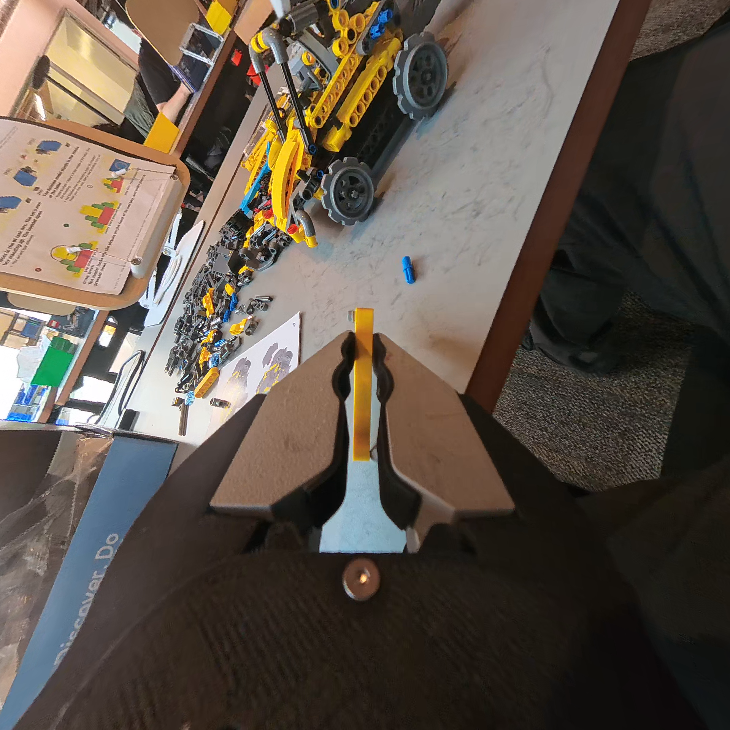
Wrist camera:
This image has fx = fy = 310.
range to pixel (421, 668) ... 1.6 in.
range to pixel (189, 333) ... 16.1 in.
range to pixel (47, 514) ... 11.2 in.
range to pixel (292, 303) ... 10.1 in.
range to pixel (556, 399) ... 27.9 in.
range to pixel (455, 45) ... 8.6 in.
